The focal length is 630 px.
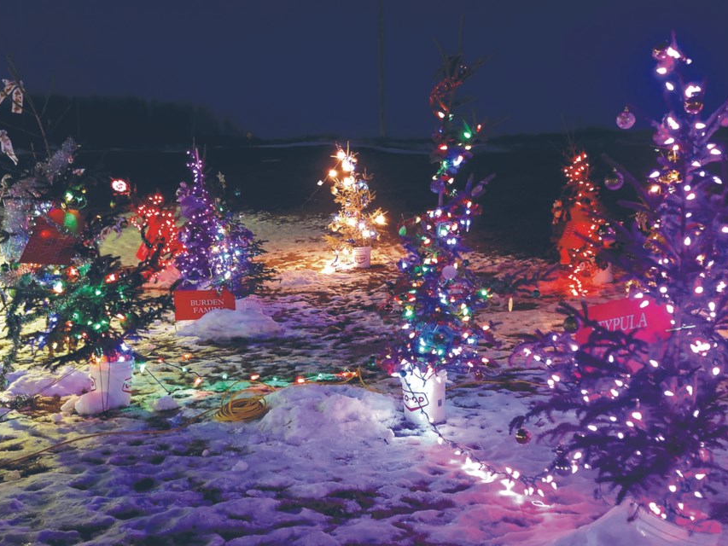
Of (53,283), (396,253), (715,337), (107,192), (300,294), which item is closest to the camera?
(715,337)

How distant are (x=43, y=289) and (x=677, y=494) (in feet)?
21.0

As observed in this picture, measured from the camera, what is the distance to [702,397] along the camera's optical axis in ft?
12.5

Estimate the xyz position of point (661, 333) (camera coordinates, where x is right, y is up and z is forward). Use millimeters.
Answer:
(1958, -402, 4116)

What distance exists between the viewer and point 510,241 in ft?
62.7

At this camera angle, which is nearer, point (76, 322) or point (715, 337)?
point (715, 337)

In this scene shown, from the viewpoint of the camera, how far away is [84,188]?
722 centimetres

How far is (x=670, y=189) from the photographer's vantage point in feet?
13.1

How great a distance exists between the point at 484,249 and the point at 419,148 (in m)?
21.0

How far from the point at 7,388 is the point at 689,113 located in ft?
27.1

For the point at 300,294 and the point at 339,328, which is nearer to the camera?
the point at 339,328

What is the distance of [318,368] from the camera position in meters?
8.80

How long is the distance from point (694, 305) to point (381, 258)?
510 inches

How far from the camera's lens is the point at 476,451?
6.13 meters

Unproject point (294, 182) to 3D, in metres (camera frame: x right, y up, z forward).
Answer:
(-3.57, 4.70, 32.41)

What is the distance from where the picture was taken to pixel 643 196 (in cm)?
403

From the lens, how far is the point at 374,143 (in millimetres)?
39465

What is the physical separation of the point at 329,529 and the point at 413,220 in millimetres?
3158

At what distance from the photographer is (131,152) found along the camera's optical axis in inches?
1738

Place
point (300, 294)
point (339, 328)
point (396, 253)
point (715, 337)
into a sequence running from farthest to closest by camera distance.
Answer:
1. point (396, 253)
2. point (300, 294)
3. point (339, 328)
4. point (715, 337)

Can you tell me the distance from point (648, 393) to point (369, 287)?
10.0m

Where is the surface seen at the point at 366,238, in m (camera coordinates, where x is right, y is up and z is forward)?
(0.06, 0.86, 15.66)
